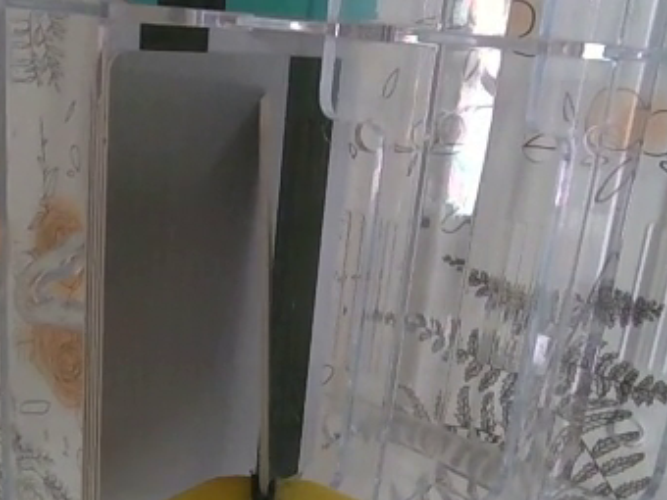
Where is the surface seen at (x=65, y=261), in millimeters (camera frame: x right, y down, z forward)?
(-95, 4, 261)

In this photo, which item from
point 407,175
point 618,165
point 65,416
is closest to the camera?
point 618,165

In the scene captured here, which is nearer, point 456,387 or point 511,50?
point 511,50

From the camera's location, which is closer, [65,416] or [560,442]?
[560,442]

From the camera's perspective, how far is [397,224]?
0.642 feet

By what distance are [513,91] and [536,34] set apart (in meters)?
0.01

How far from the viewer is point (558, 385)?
0.18 meters

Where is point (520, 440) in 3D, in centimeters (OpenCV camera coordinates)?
(4.5, 4.6, 19.1)

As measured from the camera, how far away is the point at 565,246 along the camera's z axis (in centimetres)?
17.7

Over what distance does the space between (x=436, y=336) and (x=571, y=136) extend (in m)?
0.06

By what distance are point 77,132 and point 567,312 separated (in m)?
0.16

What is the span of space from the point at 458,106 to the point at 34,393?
198 millimetres

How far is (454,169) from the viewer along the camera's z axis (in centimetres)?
18.6

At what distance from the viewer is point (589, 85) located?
0.551ft

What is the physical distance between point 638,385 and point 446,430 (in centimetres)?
4.8

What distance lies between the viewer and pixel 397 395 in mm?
205

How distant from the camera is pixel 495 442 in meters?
0.19

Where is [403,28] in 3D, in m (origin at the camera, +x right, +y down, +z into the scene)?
(0.016, -0.053, 0.185)

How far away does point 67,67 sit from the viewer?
24.3 centimetres

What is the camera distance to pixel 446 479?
0.20 metres

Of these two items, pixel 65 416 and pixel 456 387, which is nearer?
pixel 456 387

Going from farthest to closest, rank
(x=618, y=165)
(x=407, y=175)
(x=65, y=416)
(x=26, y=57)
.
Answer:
(x=65, y=416) > (x=26, y=57) > (x=407, y=175) > (x=618, y=165)

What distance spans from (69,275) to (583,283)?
0.17 metres
